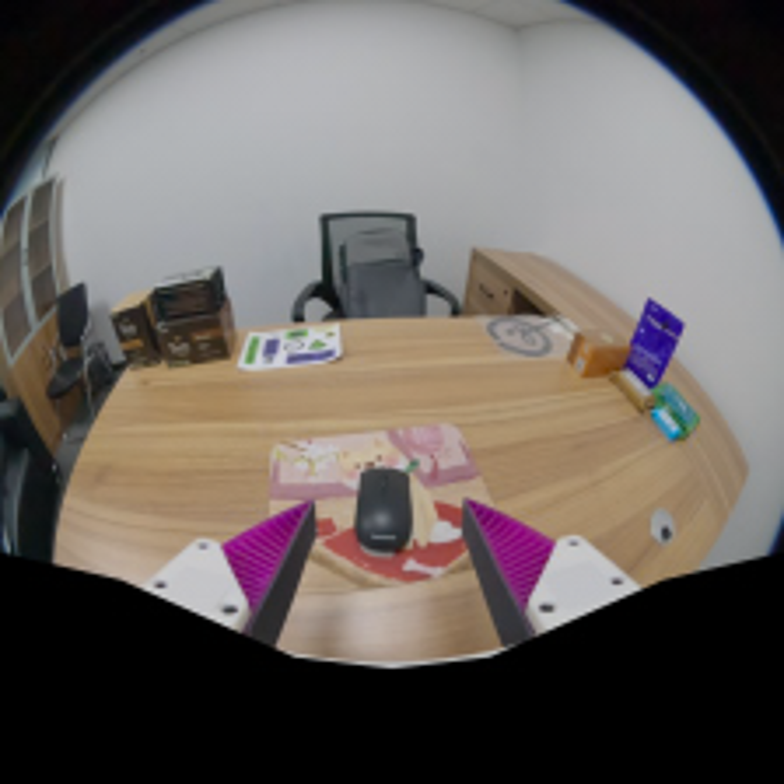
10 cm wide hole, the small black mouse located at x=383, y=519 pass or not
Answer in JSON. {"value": true}
